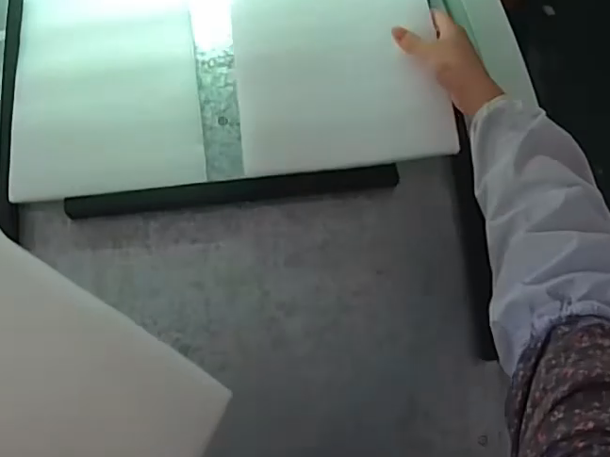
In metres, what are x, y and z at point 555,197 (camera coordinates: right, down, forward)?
(0.187, -0.020, 0.398)

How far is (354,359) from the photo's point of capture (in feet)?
2.023

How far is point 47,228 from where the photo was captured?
0.622m

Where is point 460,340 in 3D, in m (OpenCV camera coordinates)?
(0.180, 0.122, 0.634)

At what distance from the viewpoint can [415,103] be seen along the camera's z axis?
1.914 feet

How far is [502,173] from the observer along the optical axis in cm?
44.4

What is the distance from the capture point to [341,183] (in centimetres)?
65.9

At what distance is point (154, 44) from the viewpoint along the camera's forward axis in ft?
2.236

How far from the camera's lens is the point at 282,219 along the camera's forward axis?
2.140ft

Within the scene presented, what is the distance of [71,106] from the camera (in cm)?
64.4

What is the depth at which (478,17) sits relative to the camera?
2.342ft
